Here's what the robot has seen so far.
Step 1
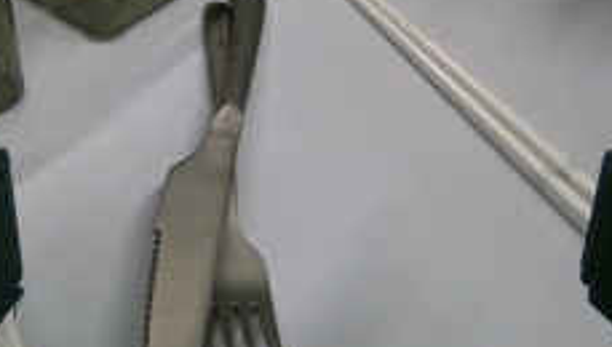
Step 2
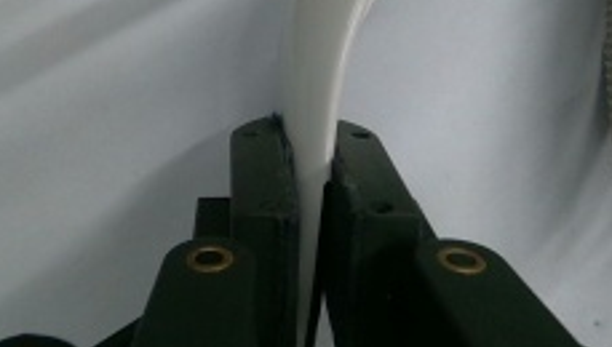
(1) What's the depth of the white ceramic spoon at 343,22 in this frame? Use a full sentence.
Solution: The z-distance from the camera to the white ceramic spoon at 343,22 is 9.5 cm.
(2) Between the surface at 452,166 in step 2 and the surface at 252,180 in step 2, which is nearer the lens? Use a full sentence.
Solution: Between the surface at 252,180 in step 2 and the surface at 452,166 in step 2, the one more in the foreground is the surface at 252,180 in step 2.
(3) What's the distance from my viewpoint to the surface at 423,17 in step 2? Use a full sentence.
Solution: The distance from the camera to the surface at 423,17 in step 2 is 13.5 cm.
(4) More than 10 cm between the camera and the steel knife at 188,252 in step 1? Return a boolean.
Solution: true
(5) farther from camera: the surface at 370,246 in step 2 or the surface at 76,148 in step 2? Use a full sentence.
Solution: Out of the surface at 370,246 in step 2 and the surface at 76,148 in step 2, the one further from the camera is the surface at 76,148 in step 2.
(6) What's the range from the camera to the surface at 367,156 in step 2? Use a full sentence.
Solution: The surface at 367,156 in step 2 has a depth from the camera of 9.0 cm.
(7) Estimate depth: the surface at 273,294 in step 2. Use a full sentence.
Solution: The surface at 273,294 in step 2 appears at a camera distance of 7.7 cm.
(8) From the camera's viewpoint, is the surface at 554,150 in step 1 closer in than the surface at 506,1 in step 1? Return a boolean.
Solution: true
